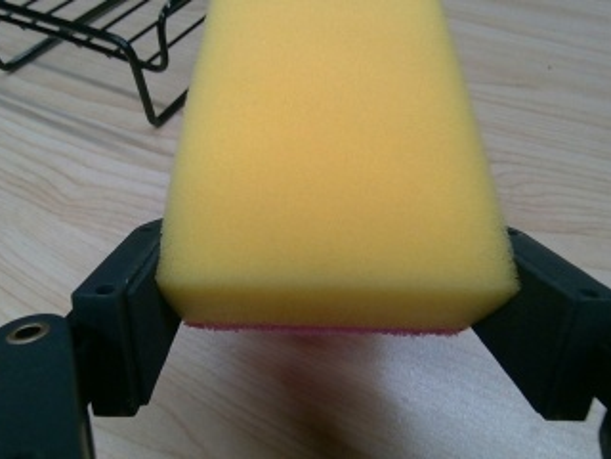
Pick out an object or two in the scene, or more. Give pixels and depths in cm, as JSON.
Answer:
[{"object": "sponge", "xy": [333, 163], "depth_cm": 8.4}]

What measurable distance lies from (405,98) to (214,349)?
0.317ft

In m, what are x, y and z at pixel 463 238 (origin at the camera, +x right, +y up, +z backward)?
(0.029, -0.002, -0.078)

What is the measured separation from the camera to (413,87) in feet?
0.310

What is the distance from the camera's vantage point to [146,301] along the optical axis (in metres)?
0.071

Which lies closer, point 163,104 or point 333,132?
point 333,132

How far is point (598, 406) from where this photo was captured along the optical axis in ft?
0.422

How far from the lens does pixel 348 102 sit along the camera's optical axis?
91mm

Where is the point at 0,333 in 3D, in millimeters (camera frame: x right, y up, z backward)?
(-47, -16, -61)

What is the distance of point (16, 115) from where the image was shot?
20.6 centimetres

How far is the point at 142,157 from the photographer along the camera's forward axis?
189 millimetres

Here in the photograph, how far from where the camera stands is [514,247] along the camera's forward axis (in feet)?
0.275

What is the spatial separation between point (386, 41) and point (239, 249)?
64 mm

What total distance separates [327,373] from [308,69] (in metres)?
0.091

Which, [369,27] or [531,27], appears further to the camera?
[531,27]

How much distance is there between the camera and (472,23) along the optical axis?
273 millimetres

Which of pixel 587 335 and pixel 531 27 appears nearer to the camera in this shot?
pixel 587 335
